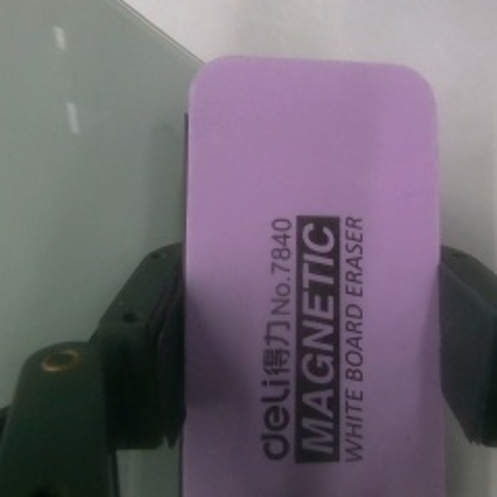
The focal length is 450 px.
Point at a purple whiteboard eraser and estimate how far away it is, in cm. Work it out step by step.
Position in the image: (313, 421)
Edges: (185, 277), (435, 277)
Apparent span = 435 - 185 = 250 px
Real span ≈ 4.7 cm
Depth = focal length × real span / apparent span = 450 × 4.7 / 250 = 8.5 cm
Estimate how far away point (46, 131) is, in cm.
8.8
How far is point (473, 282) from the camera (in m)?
0.077
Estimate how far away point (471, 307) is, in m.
0.074
